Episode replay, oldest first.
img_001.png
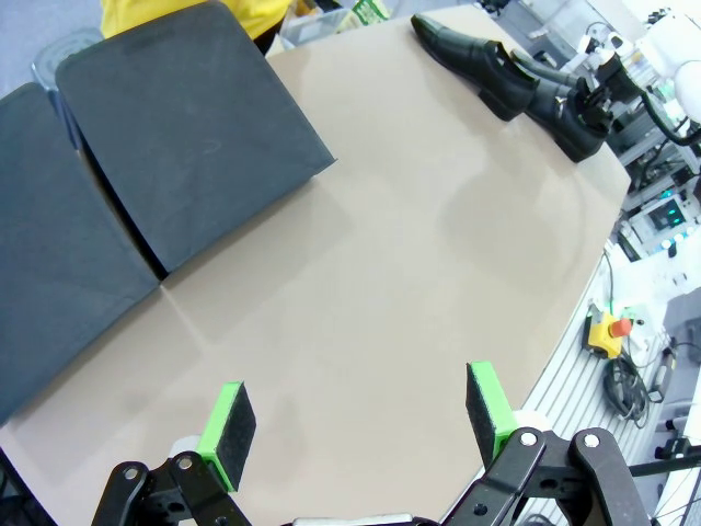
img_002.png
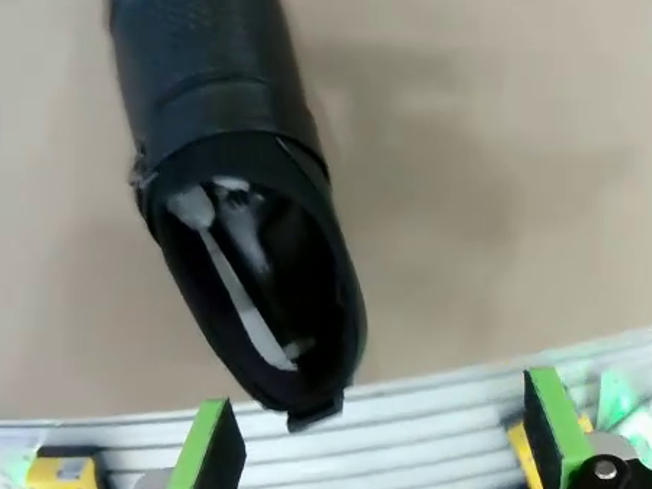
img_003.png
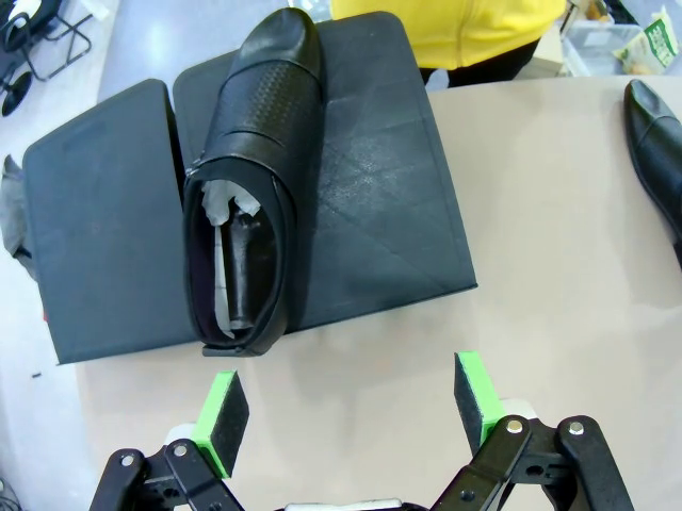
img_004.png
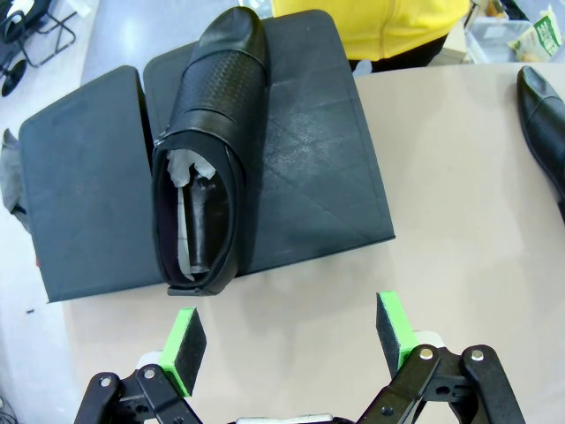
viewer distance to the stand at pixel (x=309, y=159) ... 30.2 cm.
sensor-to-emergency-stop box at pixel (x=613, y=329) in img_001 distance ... 68.7 cm.
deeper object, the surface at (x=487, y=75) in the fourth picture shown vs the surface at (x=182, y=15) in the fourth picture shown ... The surface at (x=182, y=15) in the fourth picture shown.
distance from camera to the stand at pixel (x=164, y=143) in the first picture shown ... 33.0 cm.
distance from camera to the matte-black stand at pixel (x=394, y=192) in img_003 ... 30.1 cm.
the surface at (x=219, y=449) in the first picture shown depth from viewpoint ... 10.2 cm.
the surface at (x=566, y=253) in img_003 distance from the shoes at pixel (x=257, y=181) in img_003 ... 31.1 cm.
